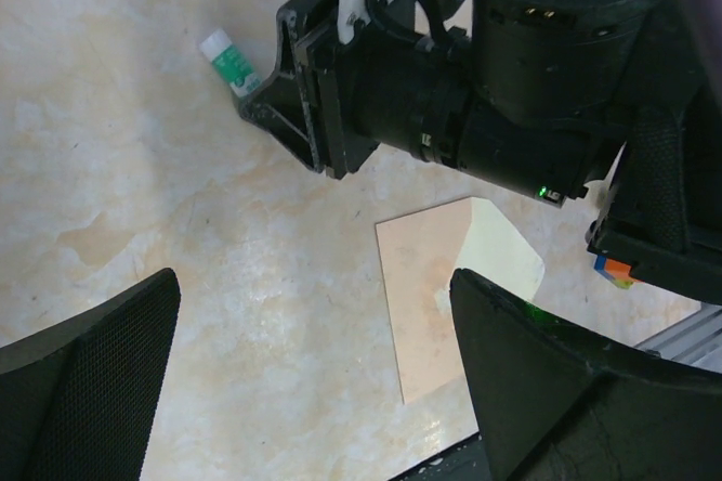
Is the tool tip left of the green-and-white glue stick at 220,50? No.
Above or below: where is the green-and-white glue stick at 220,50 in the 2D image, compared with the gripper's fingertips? In the 2D image, the green-and-white glue stick at 220,50 is above the gripper's fingertips.
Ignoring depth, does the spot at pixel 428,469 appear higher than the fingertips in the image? No.
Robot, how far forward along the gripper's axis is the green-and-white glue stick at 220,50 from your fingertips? Around 19.8 cm forward.
